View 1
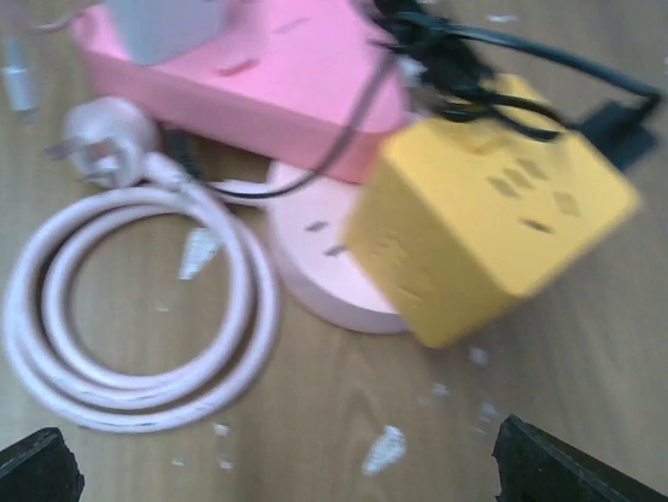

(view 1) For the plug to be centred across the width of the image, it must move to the right.
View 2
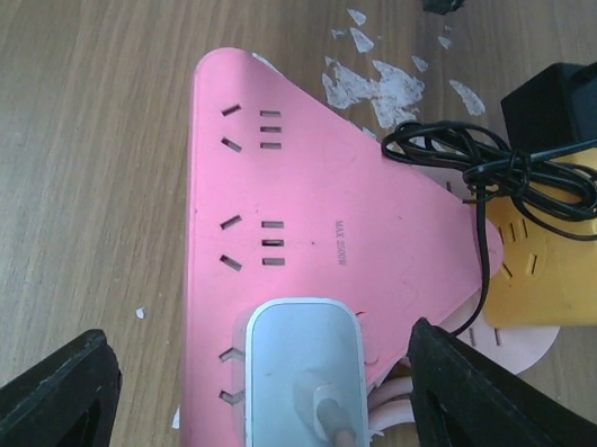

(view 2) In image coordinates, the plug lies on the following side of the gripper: right.
